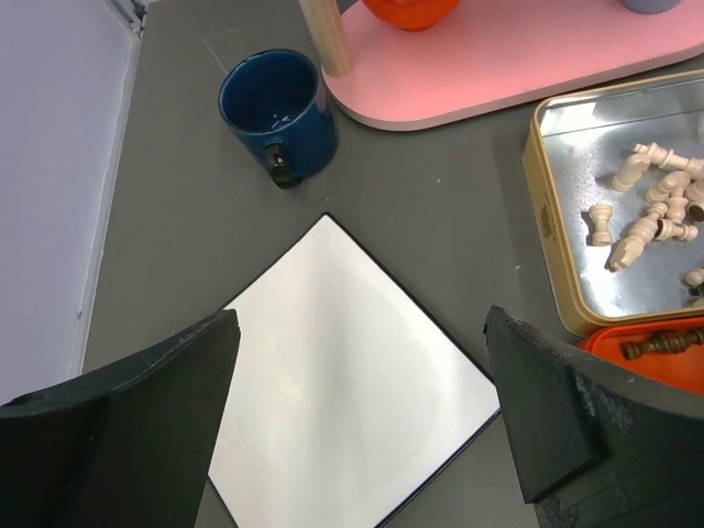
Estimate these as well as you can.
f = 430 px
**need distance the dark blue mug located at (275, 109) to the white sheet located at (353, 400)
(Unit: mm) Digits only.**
282

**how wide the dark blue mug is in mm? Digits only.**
114

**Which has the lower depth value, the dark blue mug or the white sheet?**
white sheet

